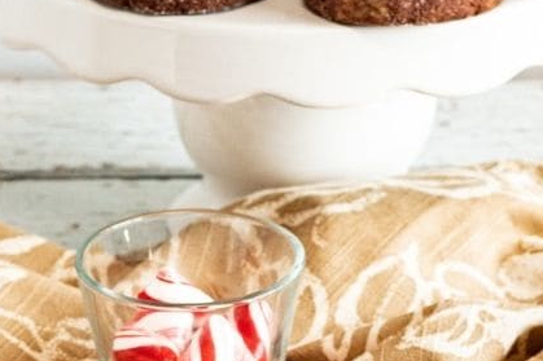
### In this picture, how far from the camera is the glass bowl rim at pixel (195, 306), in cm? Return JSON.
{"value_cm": 77.9}

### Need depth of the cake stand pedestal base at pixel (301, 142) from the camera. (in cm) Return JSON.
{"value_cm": 89.2}

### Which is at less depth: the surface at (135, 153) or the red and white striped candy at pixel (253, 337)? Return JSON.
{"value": "red and white striped candy at pixel (253, 337)"}

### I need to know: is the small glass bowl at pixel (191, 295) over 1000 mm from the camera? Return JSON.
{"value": false}

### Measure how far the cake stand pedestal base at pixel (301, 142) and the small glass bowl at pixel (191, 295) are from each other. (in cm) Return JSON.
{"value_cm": 10.3}

